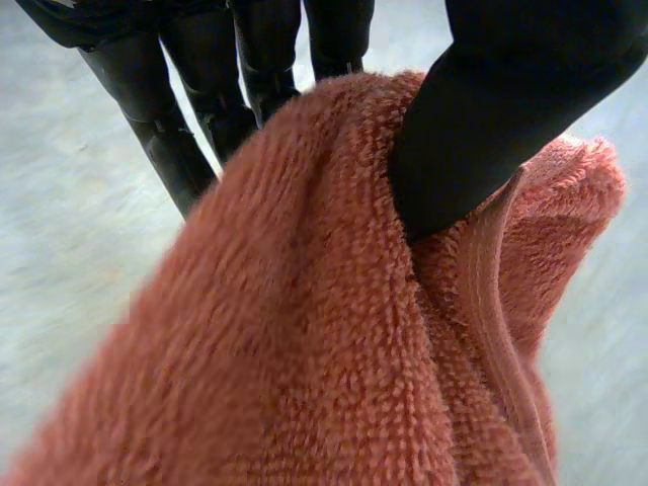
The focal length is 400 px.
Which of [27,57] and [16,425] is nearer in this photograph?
[16,425]

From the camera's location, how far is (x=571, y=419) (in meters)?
0.566

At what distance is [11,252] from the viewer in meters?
0.593

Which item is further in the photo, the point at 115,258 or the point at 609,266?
the point at 609,266

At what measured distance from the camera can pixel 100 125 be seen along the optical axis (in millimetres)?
747

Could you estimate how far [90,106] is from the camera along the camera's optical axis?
0.768 metres

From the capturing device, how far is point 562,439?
1.802 feet

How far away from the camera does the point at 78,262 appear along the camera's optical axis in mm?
598

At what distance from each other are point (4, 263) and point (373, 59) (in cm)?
86.0

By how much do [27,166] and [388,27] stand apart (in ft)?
2.949

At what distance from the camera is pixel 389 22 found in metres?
1.069

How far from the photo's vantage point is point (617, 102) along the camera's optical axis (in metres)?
0.983

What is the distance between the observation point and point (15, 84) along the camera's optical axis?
774 millimetres

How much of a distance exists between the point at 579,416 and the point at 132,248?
28.16 inches

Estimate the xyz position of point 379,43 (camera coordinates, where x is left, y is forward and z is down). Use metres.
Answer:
(-0.139, 1.016, -0.523)

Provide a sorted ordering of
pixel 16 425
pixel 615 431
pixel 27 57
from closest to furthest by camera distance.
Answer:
pixel 16 425
pixel 615 431
pixel 27 57

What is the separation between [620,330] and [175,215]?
0.762 m

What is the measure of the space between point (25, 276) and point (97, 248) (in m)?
0.101

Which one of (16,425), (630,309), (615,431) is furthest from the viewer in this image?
(630,309)

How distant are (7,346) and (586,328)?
2.823 ft

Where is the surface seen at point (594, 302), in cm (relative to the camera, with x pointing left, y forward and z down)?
(-46.1, 67.3, 9.5)

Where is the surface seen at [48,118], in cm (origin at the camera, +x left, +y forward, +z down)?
(52.0, 73.9, -24.0)

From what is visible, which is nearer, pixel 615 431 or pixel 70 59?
pixel 615 431
